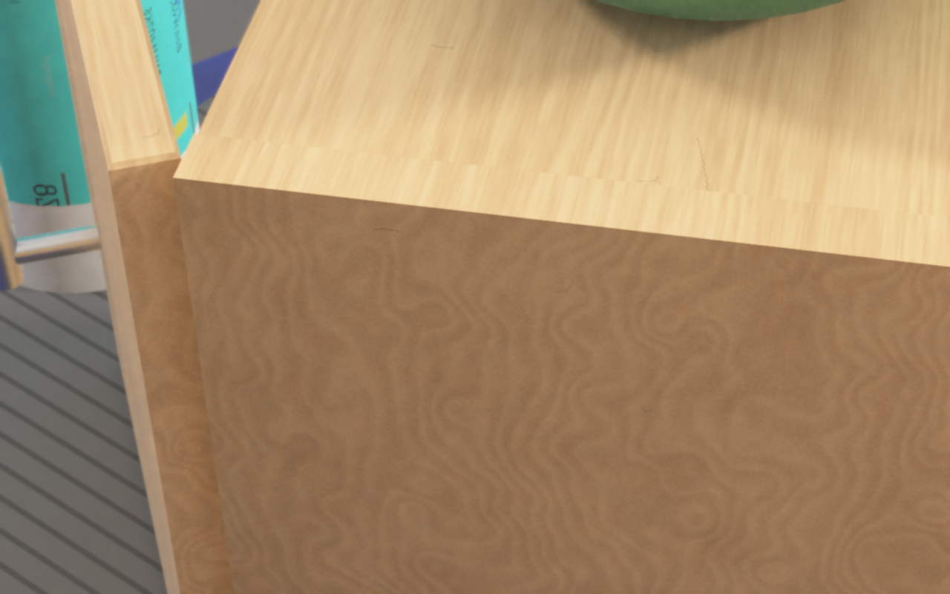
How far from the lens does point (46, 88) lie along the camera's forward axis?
0.75 meters

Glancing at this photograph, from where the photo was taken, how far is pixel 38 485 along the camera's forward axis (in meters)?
0.74

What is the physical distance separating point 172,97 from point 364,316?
355 mm

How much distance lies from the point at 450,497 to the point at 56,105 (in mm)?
325

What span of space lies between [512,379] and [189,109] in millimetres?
376

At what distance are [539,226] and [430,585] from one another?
10.8 centimetres

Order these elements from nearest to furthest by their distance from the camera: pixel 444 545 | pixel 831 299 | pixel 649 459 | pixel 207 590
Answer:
1. pixel 831 299
2. pixel 649 459
3. pixel 444 545
4. pixel 207 590

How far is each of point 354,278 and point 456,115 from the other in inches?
1.47

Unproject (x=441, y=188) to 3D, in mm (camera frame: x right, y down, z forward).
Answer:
(-6, -20, 428)

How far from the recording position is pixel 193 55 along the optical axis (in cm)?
228.0

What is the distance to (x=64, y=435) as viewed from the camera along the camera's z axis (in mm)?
757

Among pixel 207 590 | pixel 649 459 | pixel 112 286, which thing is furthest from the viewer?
pixel 112 286

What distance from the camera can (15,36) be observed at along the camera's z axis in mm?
735

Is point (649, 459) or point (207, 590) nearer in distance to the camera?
point (649, 459)

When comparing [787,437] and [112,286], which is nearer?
[787,437]

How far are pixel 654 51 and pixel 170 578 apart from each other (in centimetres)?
22.4

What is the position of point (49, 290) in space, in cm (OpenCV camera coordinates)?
(-15.0, -0.2, 81.0)

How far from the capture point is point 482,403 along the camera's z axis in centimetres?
45.6

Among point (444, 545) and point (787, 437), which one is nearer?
point (787, 437)

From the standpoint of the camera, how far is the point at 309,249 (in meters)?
0.44

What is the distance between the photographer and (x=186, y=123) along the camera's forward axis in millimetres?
799

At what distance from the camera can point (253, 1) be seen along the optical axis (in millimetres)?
2346

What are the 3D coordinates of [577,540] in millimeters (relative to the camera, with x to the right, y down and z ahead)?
(21, 51, 477)
